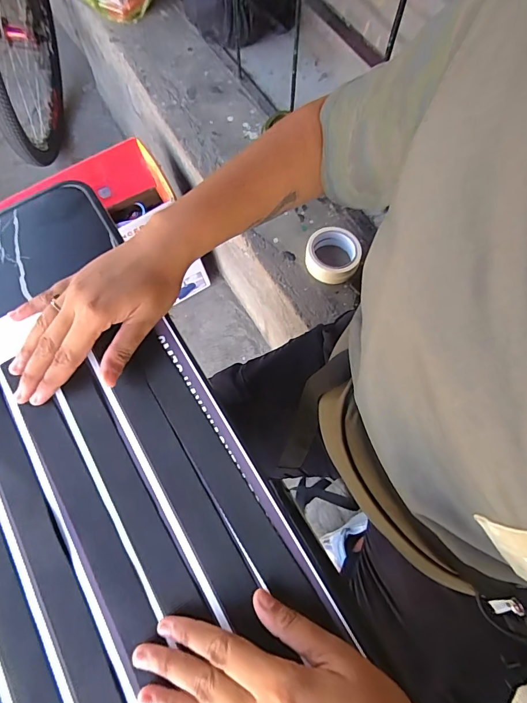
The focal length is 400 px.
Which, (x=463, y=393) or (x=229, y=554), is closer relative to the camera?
(x=463, y=393)

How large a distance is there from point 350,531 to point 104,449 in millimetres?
676

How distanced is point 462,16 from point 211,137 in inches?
28.48

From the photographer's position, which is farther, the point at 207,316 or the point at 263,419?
the point at 207,316

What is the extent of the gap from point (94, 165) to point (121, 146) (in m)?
0.07

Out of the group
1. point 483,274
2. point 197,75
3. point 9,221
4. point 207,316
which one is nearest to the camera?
point 483,274

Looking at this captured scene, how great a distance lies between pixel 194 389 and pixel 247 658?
0.584ft

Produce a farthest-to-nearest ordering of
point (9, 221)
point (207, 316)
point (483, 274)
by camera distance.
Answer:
point (207, 316), point (9, 221), point (483, 274)

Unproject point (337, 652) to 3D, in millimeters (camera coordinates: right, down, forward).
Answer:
(44, 178, 234)

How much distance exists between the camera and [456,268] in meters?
0.21

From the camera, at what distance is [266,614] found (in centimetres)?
25.1

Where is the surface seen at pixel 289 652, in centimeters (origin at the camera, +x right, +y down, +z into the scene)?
(1.6, 17.8, 23.5)

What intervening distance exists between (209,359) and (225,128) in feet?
1.77

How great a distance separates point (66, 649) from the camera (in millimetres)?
259

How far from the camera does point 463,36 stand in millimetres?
202

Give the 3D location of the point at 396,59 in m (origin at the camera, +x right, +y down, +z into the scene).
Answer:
(0.091, -0.198, 0.268)

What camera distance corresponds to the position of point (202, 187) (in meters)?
0.35

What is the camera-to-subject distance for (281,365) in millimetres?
517

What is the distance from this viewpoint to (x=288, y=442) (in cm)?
50.6

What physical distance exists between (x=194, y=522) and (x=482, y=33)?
0.33 metres

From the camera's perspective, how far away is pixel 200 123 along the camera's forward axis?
2.766 ft

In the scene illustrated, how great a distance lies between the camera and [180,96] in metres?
0.87

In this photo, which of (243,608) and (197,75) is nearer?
(243,608)
